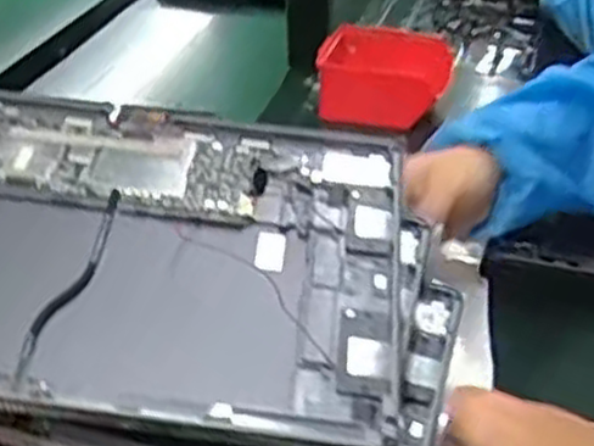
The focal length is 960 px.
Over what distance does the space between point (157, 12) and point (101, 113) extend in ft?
3.094

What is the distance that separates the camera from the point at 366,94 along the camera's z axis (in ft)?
3.252

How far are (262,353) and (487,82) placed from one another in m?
0.794

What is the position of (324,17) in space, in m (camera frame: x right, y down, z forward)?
(0.027, -0.207, 0.979)

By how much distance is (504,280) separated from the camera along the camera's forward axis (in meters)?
0.738

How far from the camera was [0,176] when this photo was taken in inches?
15.36

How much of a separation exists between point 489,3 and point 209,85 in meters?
0.400

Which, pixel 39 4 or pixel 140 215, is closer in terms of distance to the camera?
pixel 140 215

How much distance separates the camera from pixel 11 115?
420 millimetres

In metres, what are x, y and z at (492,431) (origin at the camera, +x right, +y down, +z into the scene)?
(0.113, 0.121, 0.563)

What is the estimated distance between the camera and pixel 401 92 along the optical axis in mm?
978

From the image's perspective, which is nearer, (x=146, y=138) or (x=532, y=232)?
(x=146, y=138)

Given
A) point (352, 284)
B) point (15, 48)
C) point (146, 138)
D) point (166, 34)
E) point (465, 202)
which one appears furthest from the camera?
point (15, 48)

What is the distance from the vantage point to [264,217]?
15.39 inches

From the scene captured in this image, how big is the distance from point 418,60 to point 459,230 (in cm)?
31.8

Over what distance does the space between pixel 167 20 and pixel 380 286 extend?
1.029m

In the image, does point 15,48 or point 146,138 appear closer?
point 146,138

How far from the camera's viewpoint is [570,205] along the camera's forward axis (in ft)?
2.382

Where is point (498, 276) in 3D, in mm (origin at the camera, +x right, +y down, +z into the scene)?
(153, 40, 740)

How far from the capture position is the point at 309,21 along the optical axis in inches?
39.10

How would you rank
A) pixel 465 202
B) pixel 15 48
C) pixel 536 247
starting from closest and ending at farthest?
pixel 465 202 → pixel 536 247 → pixel 15 48

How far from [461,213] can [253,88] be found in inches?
27.01

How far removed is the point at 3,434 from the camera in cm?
32.9
